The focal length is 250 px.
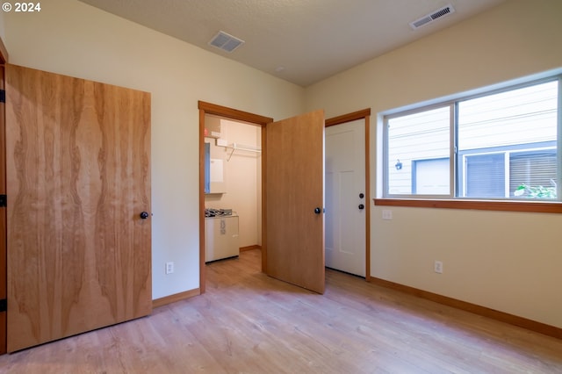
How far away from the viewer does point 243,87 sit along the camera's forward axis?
3.23 metres

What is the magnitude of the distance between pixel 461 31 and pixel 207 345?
3.62 m

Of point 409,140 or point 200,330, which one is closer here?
point 200,330

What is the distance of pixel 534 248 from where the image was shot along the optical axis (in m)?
2.05

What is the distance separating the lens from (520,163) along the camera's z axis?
2.23 m

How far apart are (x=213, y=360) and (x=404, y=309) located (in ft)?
5.98

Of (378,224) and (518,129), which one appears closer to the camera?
(518,129)

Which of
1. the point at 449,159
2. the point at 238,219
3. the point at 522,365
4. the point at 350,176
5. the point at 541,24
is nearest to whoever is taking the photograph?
the point at 522,365

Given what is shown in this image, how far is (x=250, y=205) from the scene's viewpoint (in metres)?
4.96

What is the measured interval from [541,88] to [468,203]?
1144 mm

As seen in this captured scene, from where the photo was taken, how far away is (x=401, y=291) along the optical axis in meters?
2.85

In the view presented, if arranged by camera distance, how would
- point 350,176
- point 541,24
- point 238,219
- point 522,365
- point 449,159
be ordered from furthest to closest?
point 238,219, point 350,176, point 449,159, point 541,24, point 522,365

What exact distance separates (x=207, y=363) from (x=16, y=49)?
274cm

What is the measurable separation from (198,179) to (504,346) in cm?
306

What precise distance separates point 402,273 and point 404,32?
2.62m

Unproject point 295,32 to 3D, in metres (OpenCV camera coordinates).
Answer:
(0.15, -1.59, 2.53)

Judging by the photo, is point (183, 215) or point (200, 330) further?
point (183, 215)

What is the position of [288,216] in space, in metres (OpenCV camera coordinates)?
(0.10, 0.38, 3.17)

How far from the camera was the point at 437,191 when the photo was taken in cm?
273

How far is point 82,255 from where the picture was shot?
6.58ft

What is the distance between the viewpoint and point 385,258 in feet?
9.84

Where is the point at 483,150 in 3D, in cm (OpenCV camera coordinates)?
(200, -36, 244)

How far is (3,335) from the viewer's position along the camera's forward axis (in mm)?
1738
